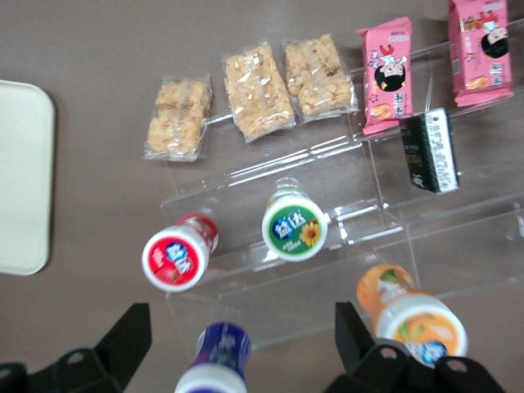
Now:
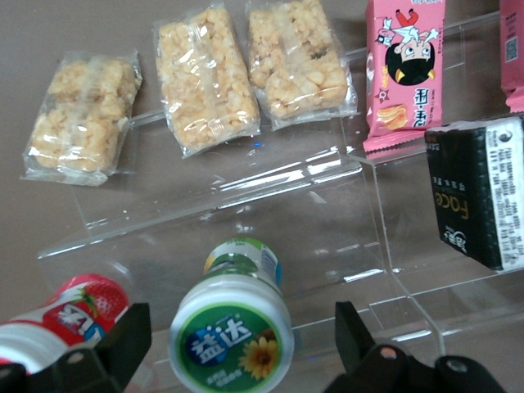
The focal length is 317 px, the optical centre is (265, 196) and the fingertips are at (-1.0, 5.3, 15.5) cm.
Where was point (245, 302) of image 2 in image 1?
[302, 203]
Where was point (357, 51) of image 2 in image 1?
[357, 69]
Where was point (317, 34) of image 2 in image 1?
[330, 60]
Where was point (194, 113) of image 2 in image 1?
[252, 113]
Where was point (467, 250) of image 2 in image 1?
[424, 185]
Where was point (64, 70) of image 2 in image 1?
[164, 88]
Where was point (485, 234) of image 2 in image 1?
[429, 172]
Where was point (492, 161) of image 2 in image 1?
[430, 131]
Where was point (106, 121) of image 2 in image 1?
[196, 120]
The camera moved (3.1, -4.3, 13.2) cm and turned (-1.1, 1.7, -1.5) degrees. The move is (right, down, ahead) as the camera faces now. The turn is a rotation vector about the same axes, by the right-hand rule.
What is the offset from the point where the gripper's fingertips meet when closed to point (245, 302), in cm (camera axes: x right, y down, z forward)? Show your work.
In image 1: (302, 203)
Lens distortion: small
Without the rotation = (302, 203) rotated by (1.1, -1.7, 1.5) degrees = (292, 198)
Parallax in y = 198 − 302 = -104 px
Pixels from centre = 198 − 196 = 2 px
Depth = (focal length × move down − pixels from centre × move ahead) ÷ parallax = (317 × (-4.3) − 2 × 13.2) ÷ (-104) = (-1363.1 − 26.4) ÷ (-104) = -1389.5 ÷ (-104) = 13.4 cm
Right of the camera = (x − centre x) × depth ÷ focal length = (245 − 265) × 13.4 ÷ 317 = -0.8 cm
Down from the camera = (y − centre y) × depth ÷ focal length = (302 − 196) × 13.4 ÷ 317 = 4.5 cm
Offset = (right, down, depth) − fingertips = (-0.8, 4.5, 13.4) − (-1.0, 5.3, 15.5) = (0.2, -0.8, -2.1) cm
Is that point where the fingertips would close? maybe
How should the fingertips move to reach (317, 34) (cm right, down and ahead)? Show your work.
In image 1: (330, 60)
Lens distortion: small
Without the rotation = (330, 60) rotated by (1.1, -1.7, 1.5) degrees = (324, 55)
Parallax in y = 55 − 34 = 21 px
Pixels from centre = 55 − 196 = -141 px
Depth = (focal length × move down − pixels from centre × move ahead) ÷ parallax = (317 × (-4.3) − (-141) × 13.2) ÷ 21 = (-1363.1 − (-1861.2)) ÷ 21 = 498.1 ÷ 21 = 23.7 cm
Right of the camera = (x − centre x) × depth ÷ focal length = (317 − 265) × 23.7 ÷ 317 = 3.9 cm
Down from the camera = (y − centre y) × depth ÷ focal length = (34 − 196) × 23.7 ÷ 317 = -12.1 cm
Offset = (right, down, depth) − fingertips = (3.9, -12.1, 23.7) − (-1.0, 5.3, 15.5) = (4.9, -17.4, 8.2) cm
Is that point where the fingertips would close? no
